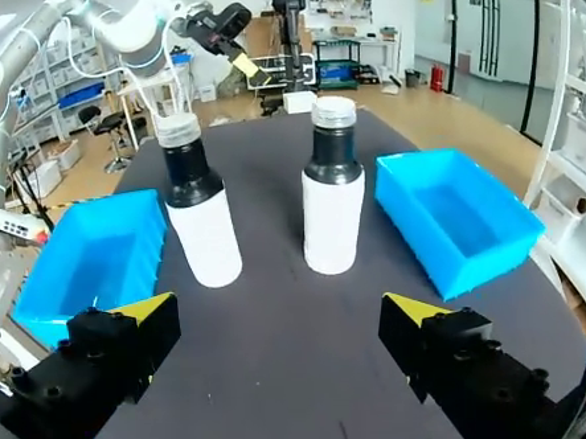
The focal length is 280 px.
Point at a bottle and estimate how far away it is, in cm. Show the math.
Pixel: (331, 176)
Edge pixels: (303, 185), (364, 185)
Size in the image = 364 - 303 = 61 px
Actual size: about 6.0 cm
Depth = focal length * actual size / size in the image = 280 * 6.0 / 61 = 27.5 cm
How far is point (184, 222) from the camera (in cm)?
25.7
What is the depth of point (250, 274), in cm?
33.3
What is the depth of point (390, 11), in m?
3.808
